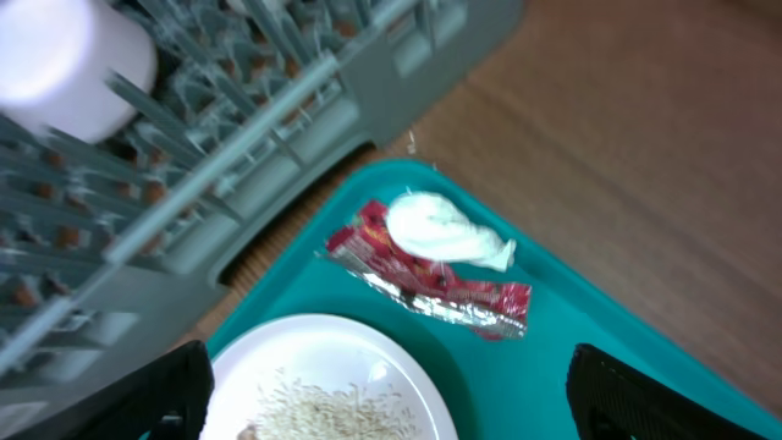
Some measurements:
<question>Quick sanity check: is the white plate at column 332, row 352 closer than 30 cm to the end effector tips?</question>
<answer>yep</answer>
